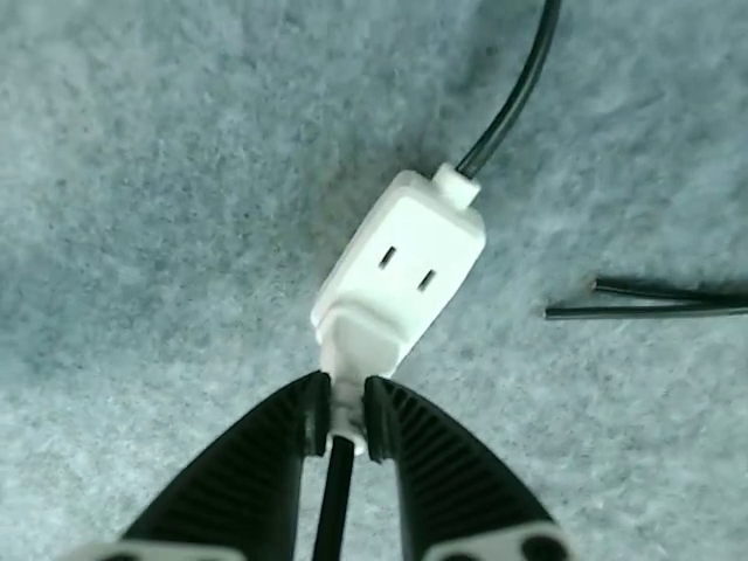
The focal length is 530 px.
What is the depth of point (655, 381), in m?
0.168
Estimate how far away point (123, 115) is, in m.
0.140
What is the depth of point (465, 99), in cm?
13.5
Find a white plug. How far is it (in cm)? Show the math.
Position in the image: (418, 242)
Endpoints: (343, 253), (435, 318)
Span in the image = √((435 - 343)² + (318 - 253)²) = 113 px
Actual span ≈ 2.8 cm
Depth = focal length · actual span / span in the image = 530 · 2.8 / 113 = 13.1 cm
